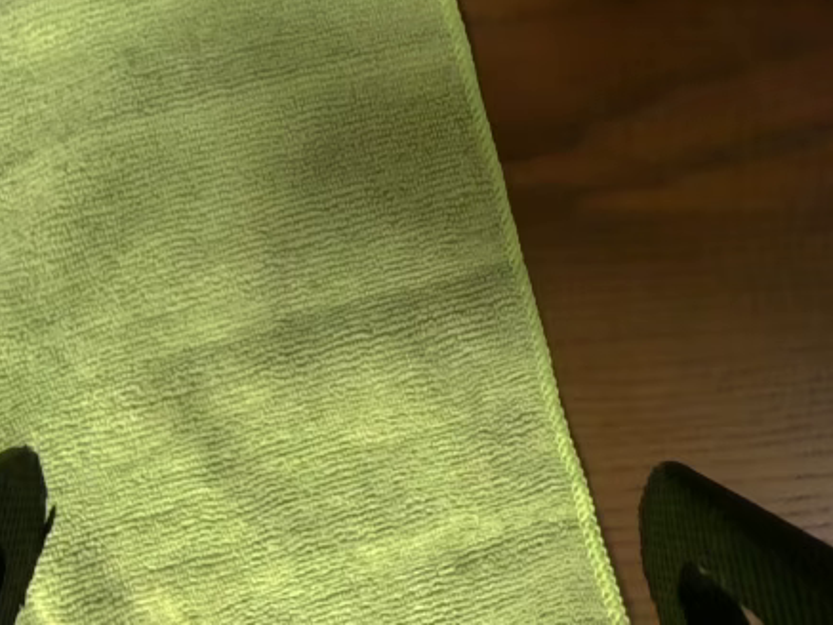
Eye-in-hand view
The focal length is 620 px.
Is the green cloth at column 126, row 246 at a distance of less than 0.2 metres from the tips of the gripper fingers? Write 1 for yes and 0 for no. 1
